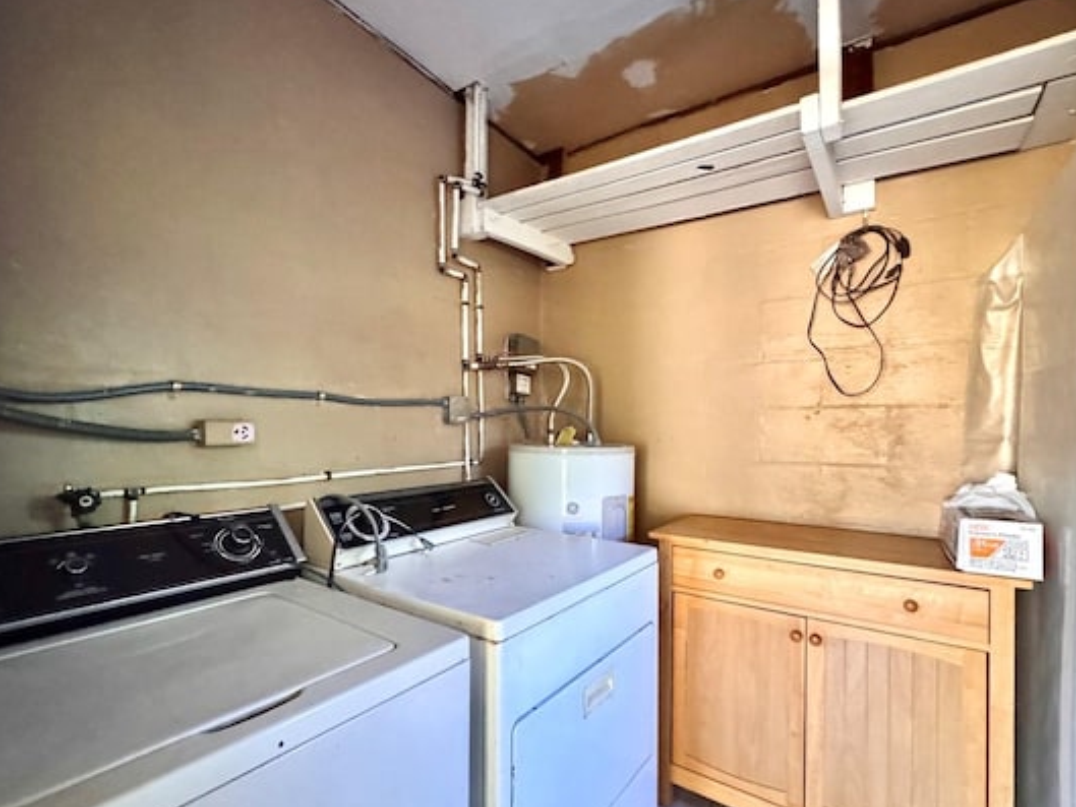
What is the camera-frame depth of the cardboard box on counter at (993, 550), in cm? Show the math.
Edges: (944, 540), (1044, 552)
Physical span parallel to the image plane ~ 24.4 cm
Span in the image = sqrt((1044 - 944)**2 + (552 - 540)**2) = 101 px
Focal length ~ 510 px
Distance from the camera = focal length * physical span / span in the image = 510 * 24.4 / 101 = 123.2 cm
